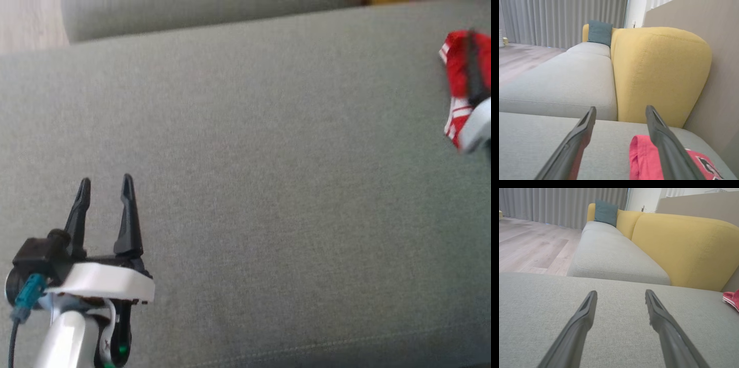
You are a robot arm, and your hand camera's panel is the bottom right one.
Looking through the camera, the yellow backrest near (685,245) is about 0.68 m away.
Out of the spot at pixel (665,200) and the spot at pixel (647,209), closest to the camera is the spot at pixel (665,200).
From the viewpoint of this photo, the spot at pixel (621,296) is 0.34 m away.
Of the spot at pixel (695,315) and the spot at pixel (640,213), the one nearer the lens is the spot at pixel (695,315).
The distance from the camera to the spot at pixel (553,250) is 1.63 m.
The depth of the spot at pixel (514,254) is 1.29 m.
